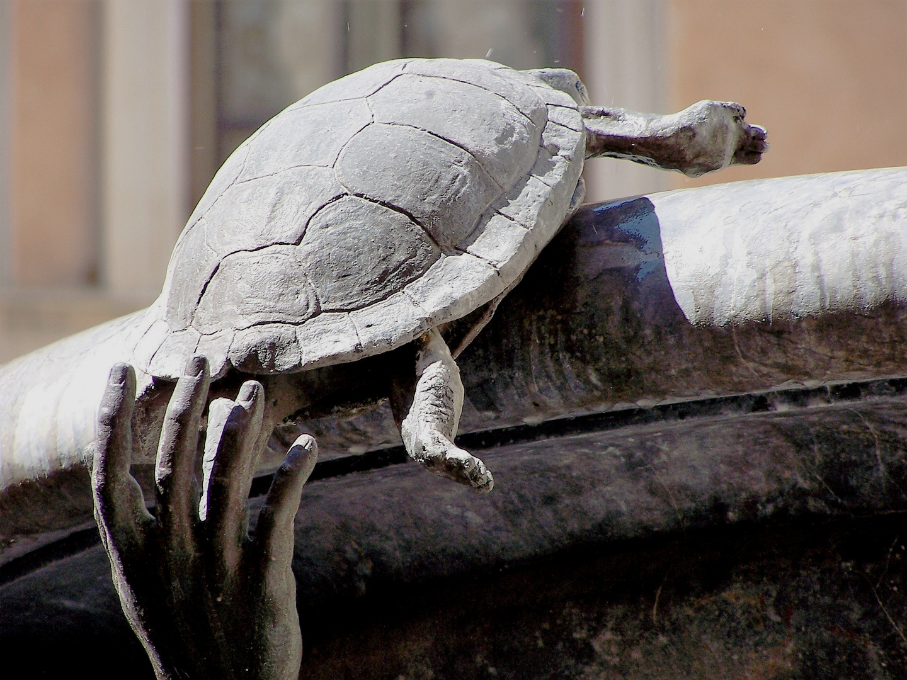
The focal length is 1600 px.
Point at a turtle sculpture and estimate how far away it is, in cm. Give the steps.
Location: (401, 226)
Edges: (133, 358), (737, 104)
Size in pixels = √((737 − 133)² + (358 − 104)²) = 655 px
True size ≈ 31.0 cm
Distance = focal length × true size / size in pixels = 1600 × 31.0 / 655 = 75.7 cm
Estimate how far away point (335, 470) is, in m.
0.861
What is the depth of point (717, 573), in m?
0.849
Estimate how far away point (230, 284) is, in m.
0.739
